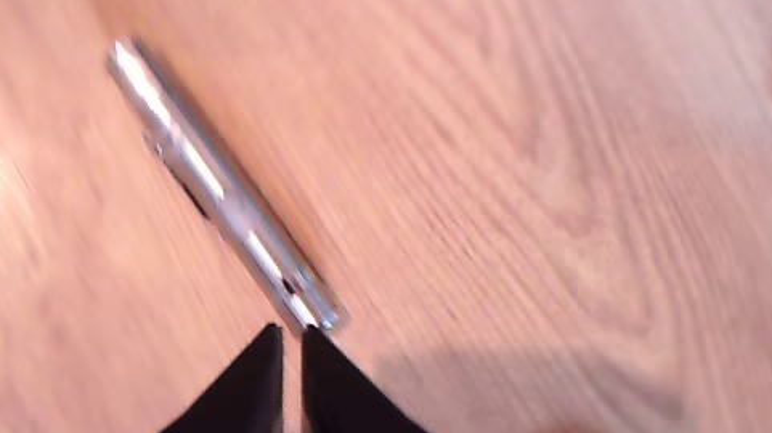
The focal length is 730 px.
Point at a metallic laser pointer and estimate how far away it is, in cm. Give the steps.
Pixel: (182, 137)
Edges: (196, 205), (242, 171)
Size in the image = √((242 − 196)² + (205 − 171)²) = 57 px
Actual size ≈ 1.9 cm
Distance = focal length × actual size ÷ size in the image = 730 × 1.9 ÷ 57 = 24.3 cm
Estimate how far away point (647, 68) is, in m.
0.252
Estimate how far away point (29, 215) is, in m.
0.232
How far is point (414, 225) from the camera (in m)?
0.239
